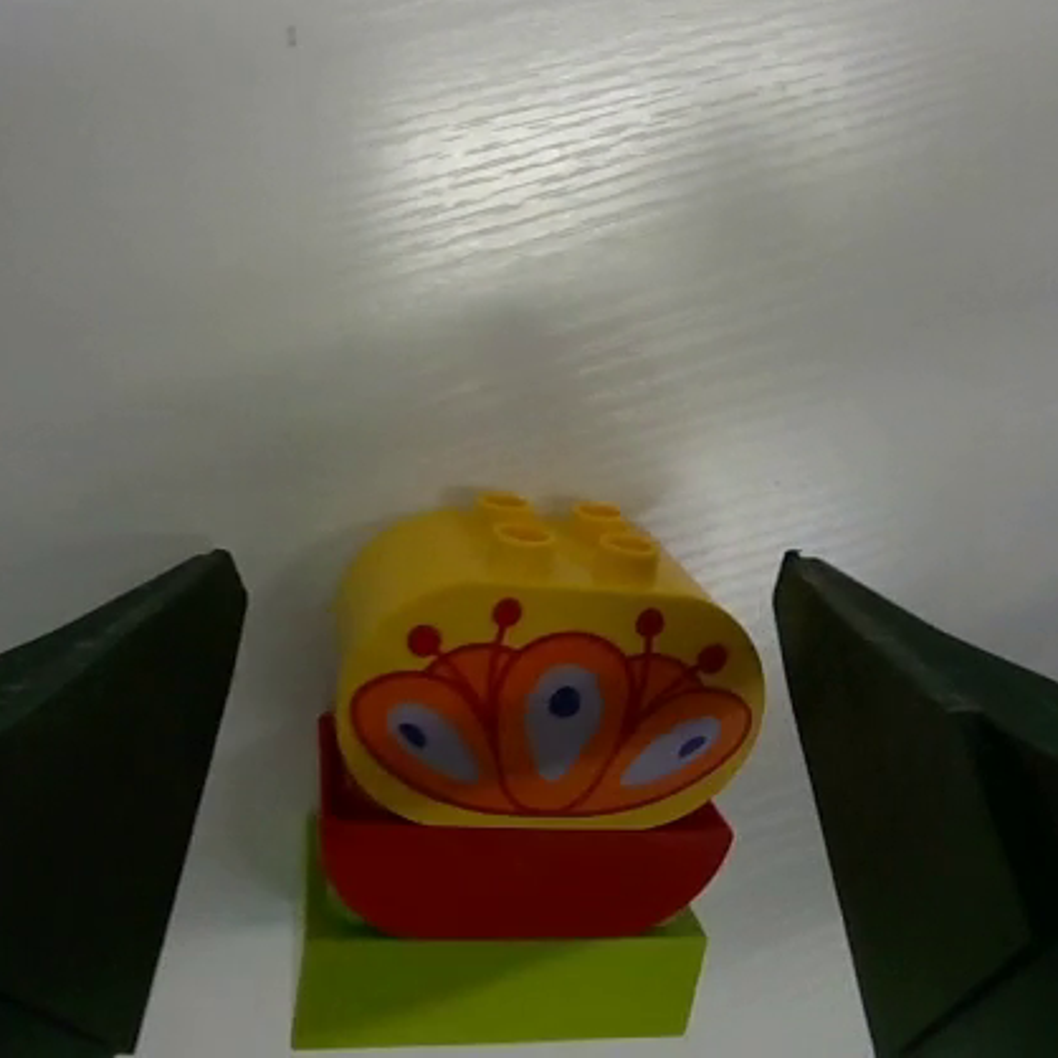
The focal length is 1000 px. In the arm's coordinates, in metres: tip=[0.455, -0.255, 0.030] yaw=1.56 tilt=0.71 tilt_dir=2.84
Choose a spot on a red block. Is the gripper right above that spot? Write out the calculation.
Red block: pixel (423, 882)
Spot straight below the gripper: (503, 574)
Offset right in the picture ~ -0.016 m
Offset up in the picture ~ -0.041 m
Picture right, in the arm's axes = (cos(yaw), sin(yaw)) = (cos(1.56), sin(1.56)) = (0.011, 1.000)
Picture up, in the arm's axes = (-sin(yaw), cos(yaw)) = (-1.000, 0.011)
Move = offset right * picture right + offset up * picture up = -0.016 * (0.011, 1.000) + (-0.041) * (-1.000, 0.011) = (0.041, -0.016) m
Goal = tip + move = (0.455, -0.255) + (0.041, -0.016) = (0.496, -0.271) m
Length of the move = sqrt(0.041**2 + (-0.016)**2) = 0.044 m
Lined up (within 0.02 m)? 0.044 >= 0.02, so no
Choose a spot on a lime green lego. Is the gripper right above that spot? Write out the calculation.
Lime green lego: pixel (373, 988)
Spot straight below the gripper: (503, 574)
Offset right in the picture ~ -0.023 m
Offset up in the picture ~ -0.057 m
Picture right, in the arm's axes = (cos(yaw), sin(yaw)) = (cos(1.56), sin(1.56)) = (0.011, 1.000)
Picture up, in the arm's axes = (-sin(yaw), cos(yaw)) = (-1.000, 0.011)
Move = offset right * picture right + offset up * picture up = -0.023 * (0.011, 1.000) + (-0.057) * (-1.000, 0.011) = (0.057, -0.024) m
Goal = tip + move = (0.455, -0.255) + (0.057, -0.024) = (0.512, -0.279) m
Length of the move = sqrt(0.057**2 + (-0.024)**2) = 0.062 m
Lined up (within 0.02 m)? 0.062 >= 0.02, so no
